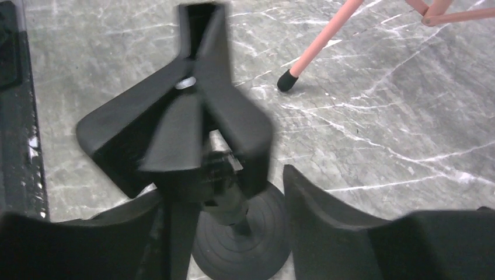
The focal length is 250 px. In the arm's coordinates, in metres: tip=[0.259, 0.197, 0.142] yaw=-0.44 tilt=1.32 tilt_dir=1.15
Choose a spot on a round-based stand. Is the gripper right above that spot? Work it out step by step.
Round-based stand: pixel (234, 256)
Spot straight below the gripper: (242, 170)
Error right in the image ≈ -0.019 m
Error up in the image ≈ -0.044 m
Image right, in the arm's axes = (cos(yaw), sin(yaw)) = (cos(-0.44), sin(-0.44)) = (0.905, -0.426)
Image up, in the arm's axes = (-sin(yaw), cos(yaw)) = (0.426, 0.905)
Move = error right * image right + error up * image up = -0.019 * (0.905, -0.426) + (-0.044) * (0.426, 0.905) = (-0.036, -0.032) m
Goal = tip + move = (0.259, 0.197) + (-0.036, -0.032) = (0.223, 0.165) m
Distance to move = sqrt((-0.036)^2 + (-0.032)^2) = 0.048 m
Lined up (within 0.02 m)? 0.048 >= 0.02, so no
